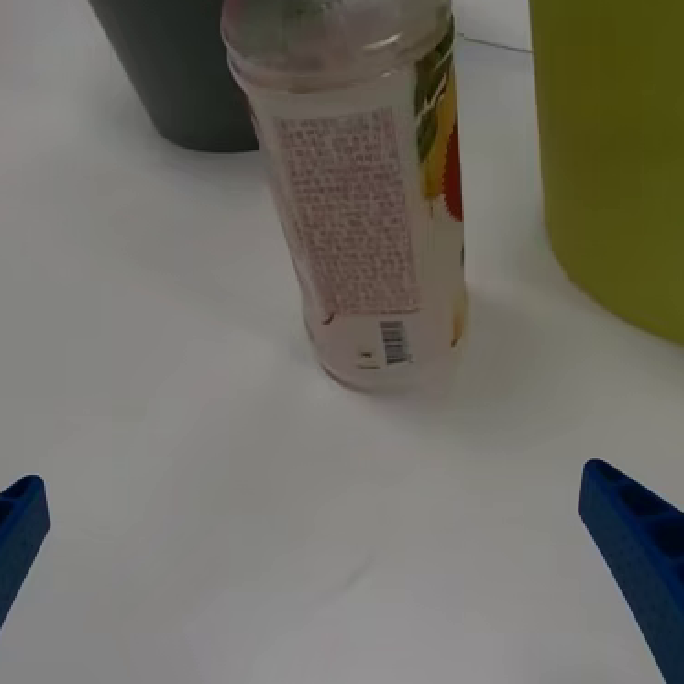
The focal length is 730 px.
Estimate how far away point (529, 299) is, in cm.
31.3
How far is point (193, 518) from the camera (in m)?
0.266
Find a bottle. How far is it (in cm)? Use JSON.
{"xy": [343, 43], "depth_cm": 19.1}
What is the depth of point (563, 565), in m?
0.233
